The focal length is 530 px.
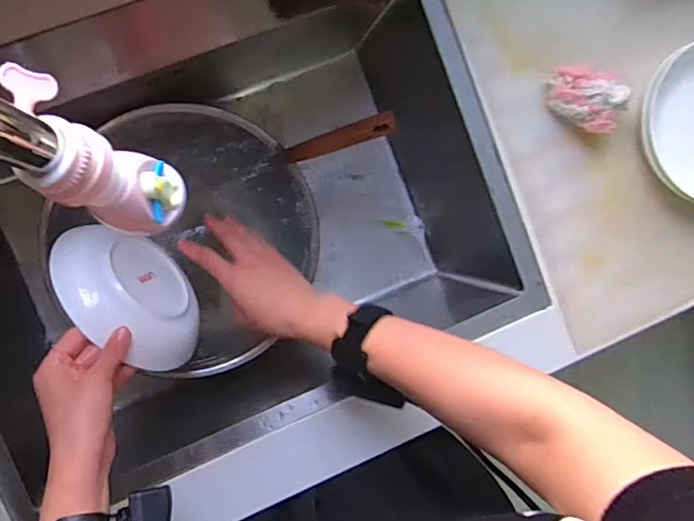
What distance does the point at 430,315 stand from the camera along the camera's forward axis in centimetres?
83.9

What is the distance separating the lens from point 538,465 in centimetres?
34.7

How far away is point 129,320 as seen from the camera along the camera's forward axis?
0.478 m

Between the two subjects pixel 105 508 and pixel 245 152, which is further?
pixel 245 152

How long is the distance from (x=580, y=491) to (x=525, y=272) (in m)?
0.345

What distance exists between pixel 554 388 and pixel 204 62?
0.546 m

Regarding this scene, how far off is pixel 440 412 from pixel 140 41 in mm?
564

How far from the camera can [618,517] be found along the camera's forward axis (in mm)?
272

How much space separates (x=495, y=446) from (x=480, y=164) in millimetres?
326

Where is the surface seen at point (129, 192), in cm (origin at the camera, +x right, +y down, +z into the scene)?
(-11.6, -3.6, 26.9)

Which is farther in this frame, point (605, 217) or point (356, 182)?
point (356, 182)

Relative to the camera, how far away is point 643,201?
65.9 centimetres

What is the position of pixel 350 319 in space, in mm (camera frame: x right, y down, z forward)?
(0, 48, 456)

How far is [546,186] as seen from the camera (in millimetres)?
626

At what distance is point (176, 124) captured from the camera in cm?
58.3

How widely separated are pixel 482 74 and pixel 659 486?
44.8 centimetres

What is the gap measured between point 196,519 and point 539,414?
379mm

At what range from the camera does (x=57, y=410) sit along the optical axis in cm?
39.2

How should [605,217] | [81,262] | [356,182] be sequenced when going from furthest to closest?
1. [356,182]
2. [605,217]
3. [81,262]

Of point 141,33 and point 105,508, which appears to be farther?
point 141,33

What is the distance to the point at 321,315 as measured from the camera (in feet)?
1.569

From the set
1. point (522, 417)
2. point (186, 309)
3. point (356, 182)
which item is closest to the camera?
point (522, 417)

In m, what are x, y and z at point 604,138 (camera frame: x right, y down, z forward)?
(0.270, -0.133, 0.606)
